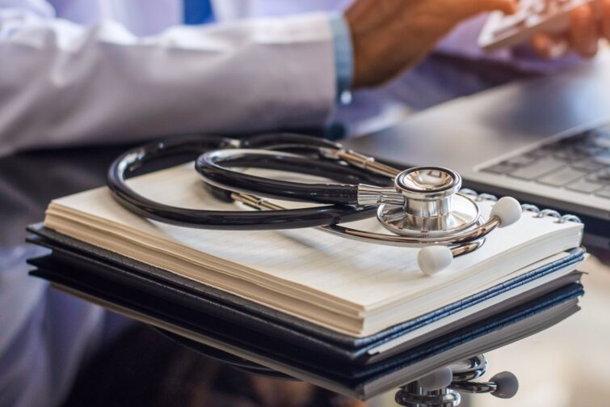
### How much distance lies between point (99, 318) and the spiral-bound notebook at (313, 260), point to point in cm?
11.5

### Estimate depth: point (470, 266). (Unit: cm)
57.5

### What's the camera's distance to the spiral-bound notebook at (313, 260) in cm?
58.8

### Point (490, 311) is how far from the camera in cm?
59.7

